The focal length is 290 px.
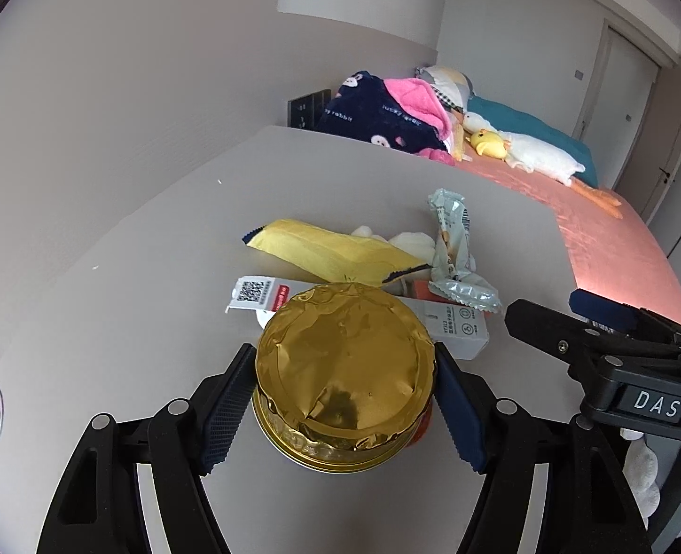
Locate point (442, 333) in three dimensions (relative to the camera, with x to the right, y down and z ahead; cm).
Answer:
(6.1, 3.4, 16.6)

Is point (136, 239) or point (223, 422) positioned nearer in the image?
point (223, 422)

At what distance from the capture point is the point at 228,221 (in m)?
0.265

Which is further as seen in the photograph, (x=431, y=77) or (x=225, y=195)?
(x=431, y=77)

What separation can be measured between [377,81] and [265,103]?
0.246m

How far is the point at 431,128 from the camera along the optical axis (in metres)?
0.513

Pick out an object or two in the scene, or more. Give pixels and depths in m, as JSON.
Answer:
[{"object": "silver-green snack wrapper", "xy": [456, 259], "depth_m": 0.209}, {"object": "round gold foil-topped cup", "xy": [346, 375], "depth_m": 0.093}, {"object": "yellow wrapper", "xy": [328, 253], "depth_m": 0.197}, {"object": "grey table", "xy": [131, 312], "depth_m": 0.184}, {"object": "white thermometer box", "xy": [460, 328], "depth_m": 0.169}]

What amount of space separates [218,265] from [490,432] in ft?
0.727

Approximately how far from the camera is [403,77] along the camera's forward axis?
3.897 ft

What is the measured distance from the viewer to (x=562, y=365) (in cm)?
18.1

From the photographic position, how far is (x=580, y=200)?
1118 millimetres

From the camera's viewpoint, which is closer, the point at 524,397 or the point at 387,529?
the point at 387,529

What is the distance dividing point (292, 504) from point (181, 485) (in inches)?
4.03

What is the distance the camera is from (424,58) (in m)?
1.523

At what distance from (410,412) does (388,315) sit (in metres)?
0.038

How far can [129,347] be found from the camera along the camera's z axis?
0.164 metres

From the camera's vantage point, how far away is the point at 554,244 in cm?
29.4

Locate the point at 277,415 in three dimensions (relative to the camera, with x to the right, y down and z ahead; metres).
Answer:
(-0.021, 0.046, 0.087)
